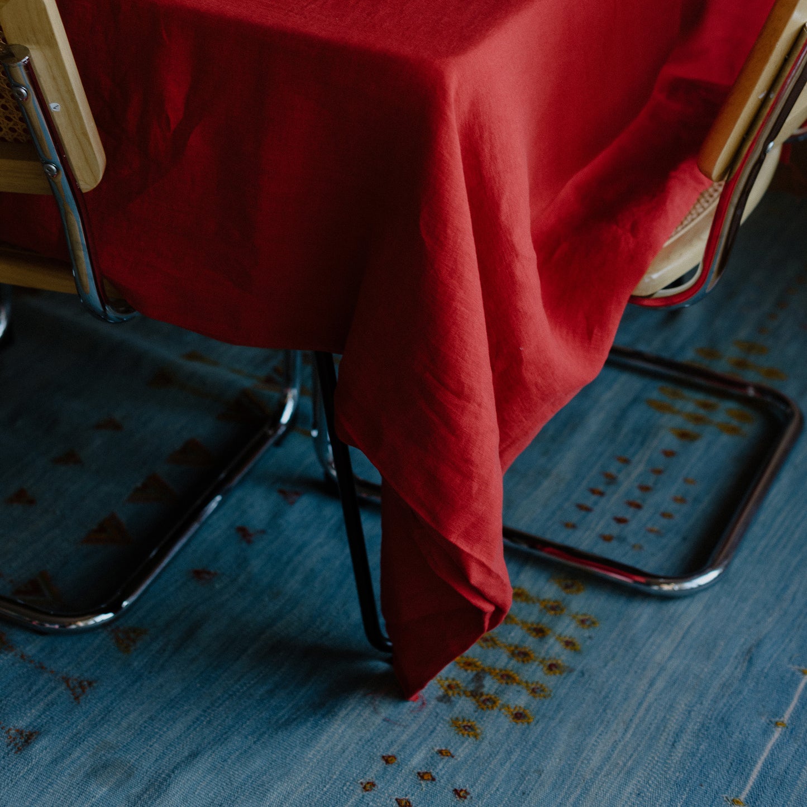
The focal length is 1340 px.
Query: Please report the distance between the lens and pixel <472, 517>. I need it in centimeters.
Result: 111.8cm.
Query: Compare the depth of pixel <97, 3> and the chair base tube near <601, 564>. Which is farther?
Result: The chair base tube near <601, 564>.
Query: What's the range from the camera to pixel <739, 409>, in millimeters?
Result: 1680mm.
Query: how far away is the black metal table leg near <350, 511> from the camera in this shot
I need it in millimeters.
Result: 1294mm.
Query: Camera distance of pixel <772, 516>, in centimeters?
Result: 152.2cm.
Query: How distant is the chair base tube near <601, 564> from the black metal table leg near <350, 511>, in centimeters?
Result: 30.6cm.
